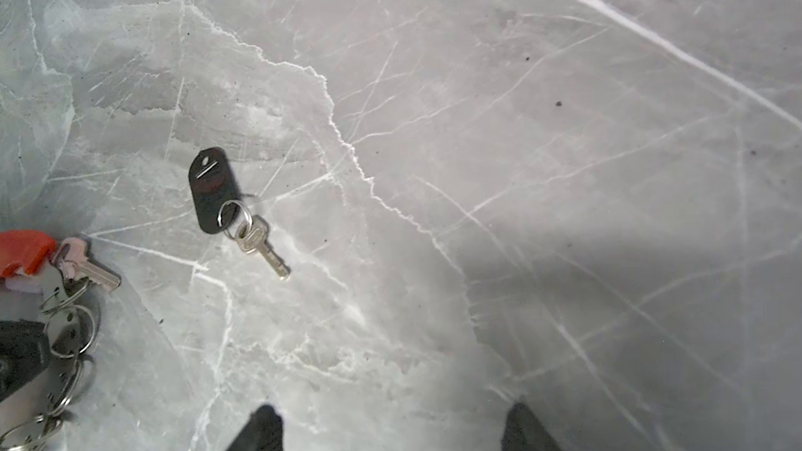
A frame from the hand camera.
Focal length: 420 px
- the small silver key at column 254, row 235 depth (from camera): 19.0cm
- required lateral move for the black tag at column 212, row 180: Left
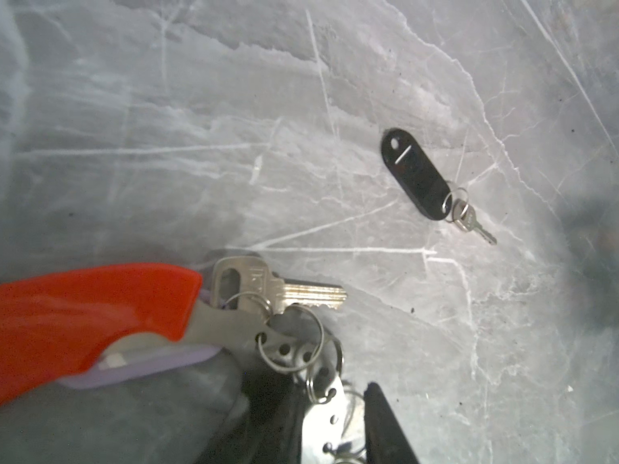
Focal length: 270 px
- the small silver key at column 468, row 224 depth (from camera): 14.6cm
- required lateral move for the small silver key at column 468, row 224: Right
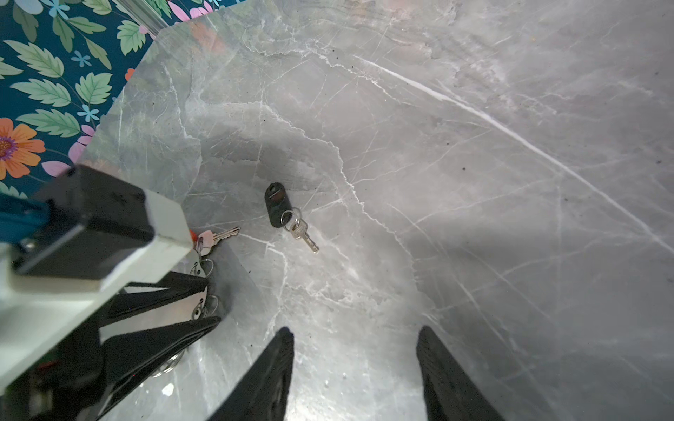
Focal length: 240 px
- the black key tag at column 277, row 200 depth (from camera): 22.5cm
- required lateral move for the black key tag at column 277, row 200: Left
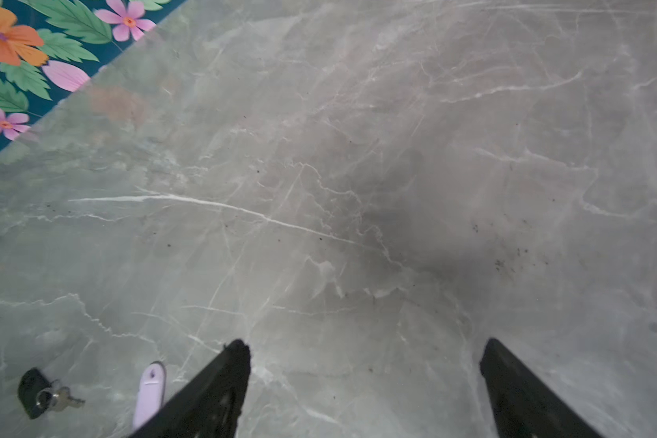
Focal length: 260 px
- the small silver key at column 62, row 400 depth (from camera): 21.6cm
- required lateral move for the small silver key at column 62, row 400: Left
